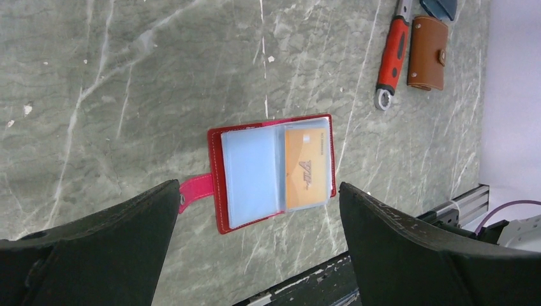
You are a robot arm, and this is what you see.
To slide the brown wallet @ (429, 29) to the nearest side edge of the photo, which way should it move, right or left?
Right
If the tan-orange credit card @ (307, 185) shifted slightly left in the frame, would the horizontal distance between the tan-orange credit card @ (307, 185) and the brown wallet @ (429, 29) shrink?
No
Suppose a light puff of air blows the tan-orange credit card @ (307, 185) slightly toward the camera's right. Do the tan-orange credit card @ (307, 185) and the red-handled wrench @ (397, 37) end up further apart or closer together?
Closer together
